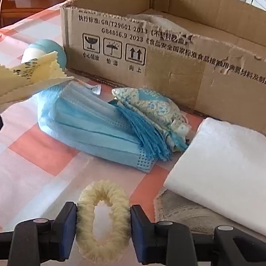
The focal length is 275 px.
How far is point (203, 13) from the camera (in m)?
0.398
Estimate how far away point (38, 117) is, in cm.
23.4
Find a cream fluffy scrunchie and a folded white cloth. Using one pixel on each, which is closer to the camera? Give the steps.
Cream fluffy scrunchie: at (91, 247), depth ≈ 12.6 cm
Folded white cloth: at (234, 166), depth ≈ 18.3 cm
Comparison: 12.6 < 18.3
Answer: cream fluffy scrunchie
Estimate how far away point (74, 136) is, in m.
0.210
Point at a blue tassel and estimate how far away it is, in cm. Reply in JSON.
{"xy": [149, 104], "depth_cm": 22.4}
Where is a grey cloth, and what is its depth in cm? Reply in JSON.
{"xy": [186, 214], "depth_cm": 16.3}
